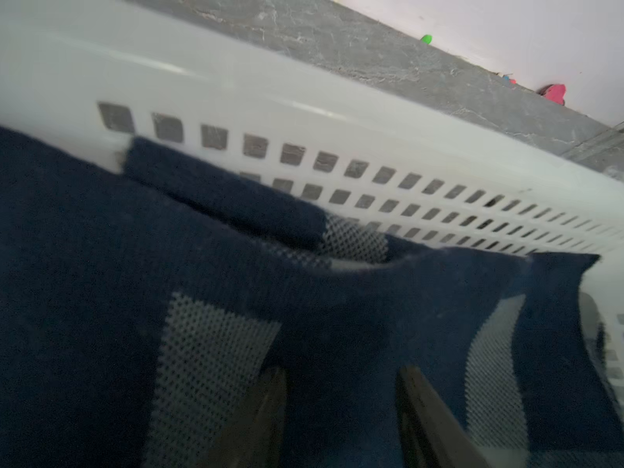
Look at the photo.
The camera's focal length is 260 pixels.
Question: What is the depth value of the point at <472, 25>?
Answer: About 29.1 cm.

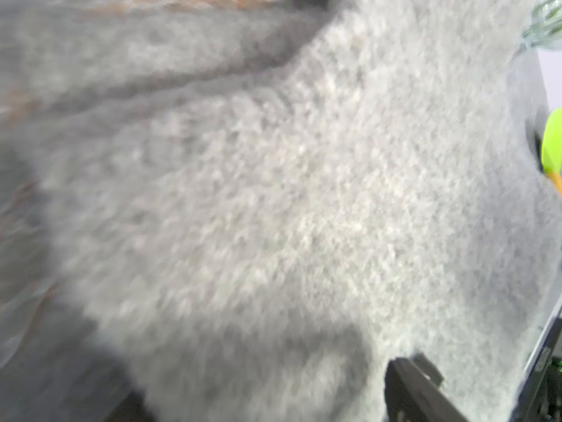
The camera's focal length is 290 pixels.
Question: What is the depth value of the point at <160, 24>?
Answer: About 10.4 cm.

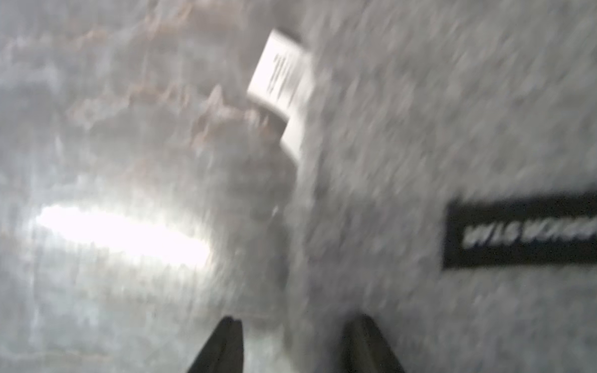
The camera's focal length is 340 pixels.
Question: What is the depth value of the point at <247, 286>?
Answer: About 12.3 cm.

